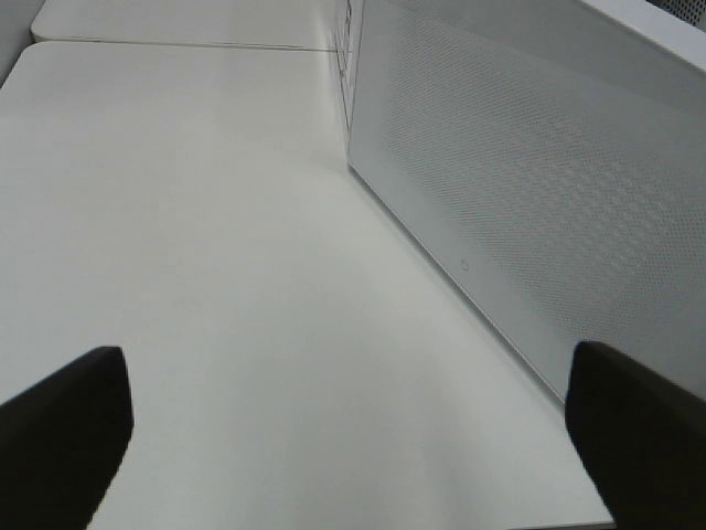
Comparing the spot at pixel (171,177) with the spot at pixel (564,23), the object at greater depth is the spot at pixel (171,177).
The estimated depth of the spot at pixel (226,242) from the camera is 0.454 m.
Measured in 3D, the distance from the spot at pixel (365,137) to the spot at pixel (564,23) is 0.227 m.
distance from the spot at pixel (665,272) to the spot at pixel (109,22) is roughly 0.665 m
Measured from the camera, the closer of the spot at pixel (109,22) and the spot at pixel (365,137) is the spot at pixel (365,137).
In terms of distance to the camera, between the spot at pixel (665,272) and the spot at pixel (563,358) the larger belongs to the spot at pixel (563,358).
